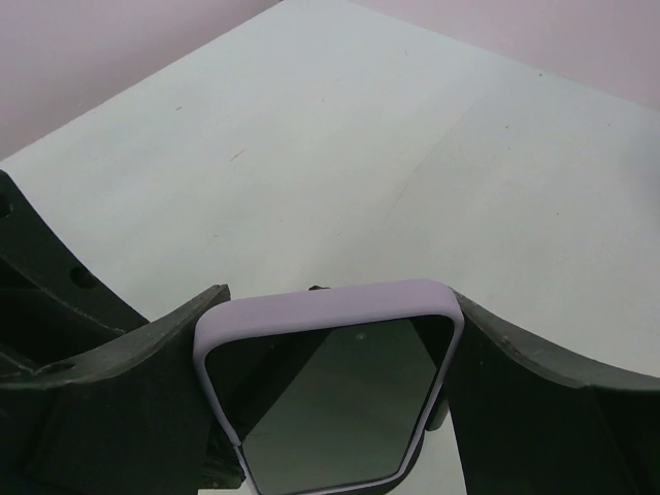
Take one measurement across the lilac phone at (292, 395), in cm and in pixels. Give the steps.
True span ≈ 7.1 cm
Edges: (211, 404), (442, 379)
Span in the image = √((442 − 211)² + (404 − 379)²) = 232 px
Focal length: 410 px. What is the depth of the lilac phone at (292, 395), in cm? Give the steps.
Depth = focal length × true span / span in the image = 410 × 7.1 / 232 = 12.5 cm
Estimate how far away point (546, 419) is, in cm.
7.0
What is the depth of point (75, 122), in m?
0.562
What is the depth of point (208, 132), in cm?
53.0
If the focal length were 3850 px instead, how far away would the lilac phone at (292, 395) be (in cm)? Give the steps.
Depth = focal length × true span / span in the image = 3850 × 7.1 / 232 = 117.8 cm
